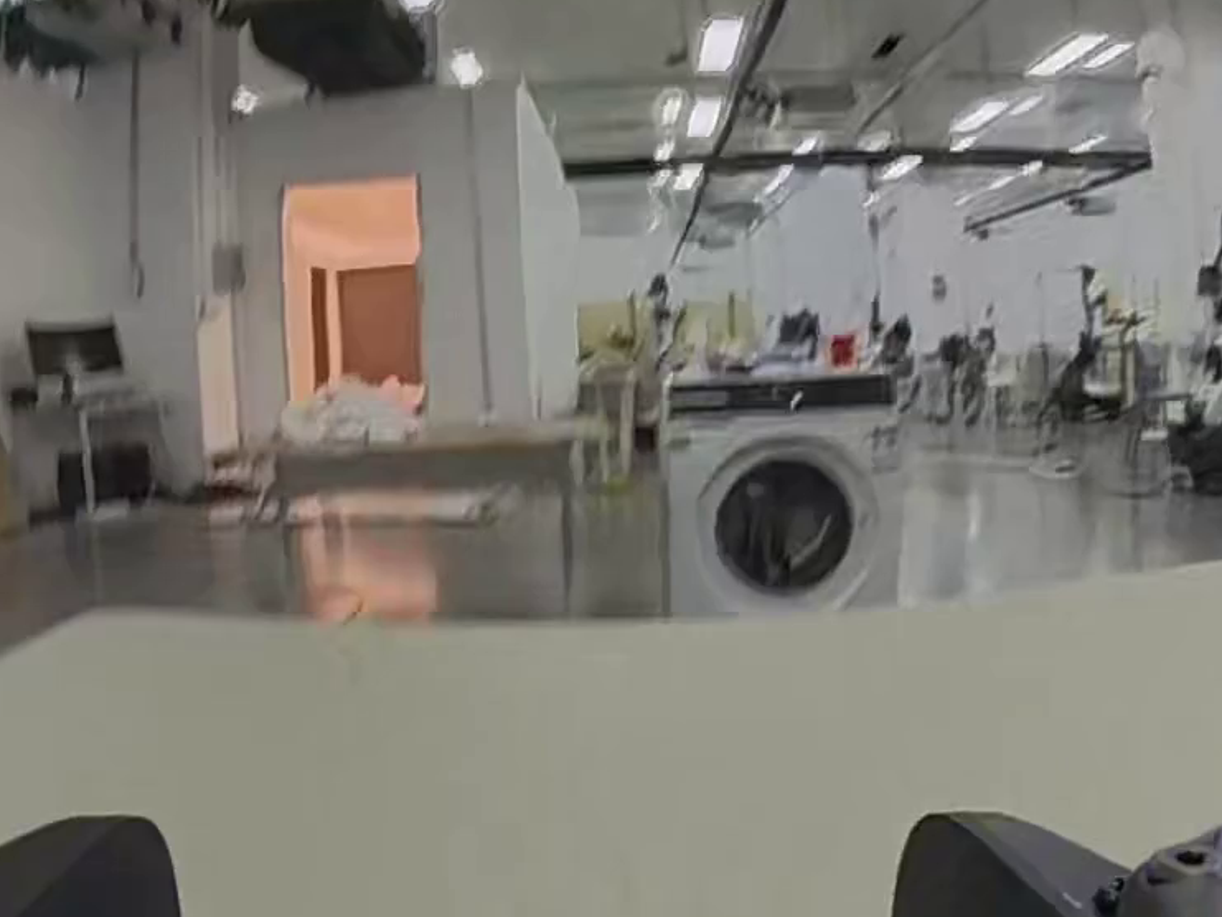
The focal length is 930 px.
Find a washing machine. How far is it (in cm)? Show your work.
Pixel: (775, 467)
Endpoints: (665, 494), (901, 491)
Apparent span = √((901 − 665)² + (494 − 491)²) = 236 px
Physical span ≈ 60.8 cm
Depth = focal length × physical span / apparent span = 930 × 60.8 / 236 = 239.6 cm
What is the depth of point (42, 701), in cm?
93.5
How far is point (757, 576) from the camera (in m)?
2.35
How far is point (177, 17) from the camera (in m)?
6.53
